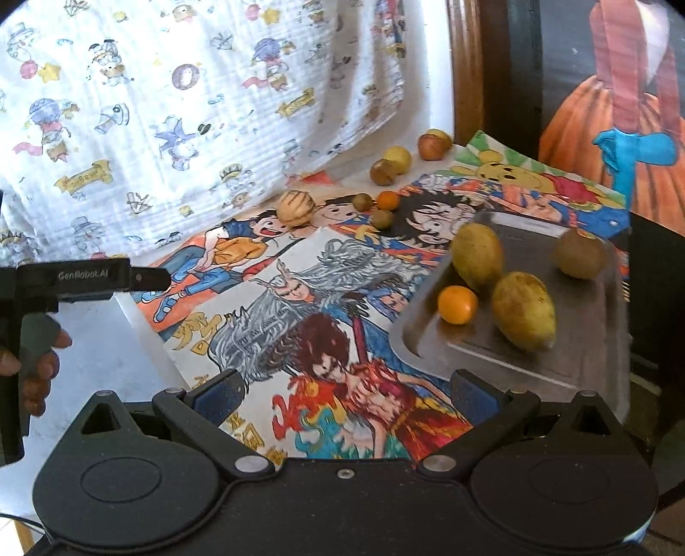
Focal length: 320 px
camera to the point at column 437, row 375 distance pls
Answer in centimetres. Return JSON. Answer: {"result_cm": 21.3}
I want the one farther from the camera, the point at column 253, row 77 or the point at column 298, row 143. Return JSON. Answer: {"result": "point at column 298, row 143"}
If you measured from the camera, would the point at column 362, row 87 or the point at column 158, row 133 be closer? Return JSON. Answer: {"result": "point at column 158, row 133"}
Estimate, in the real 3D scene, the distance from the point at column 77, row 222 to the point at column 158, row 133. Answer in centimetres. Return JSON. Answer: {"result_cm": 14.4}
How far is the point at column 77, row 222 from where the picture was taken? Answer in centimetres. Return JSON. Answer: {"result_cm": 26.8}
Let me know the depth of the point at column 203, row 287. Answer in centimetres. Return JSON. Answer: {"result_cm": 33.9}
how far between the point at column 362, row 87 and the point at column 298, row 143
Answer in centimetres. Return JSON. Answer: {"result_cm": 17.5}
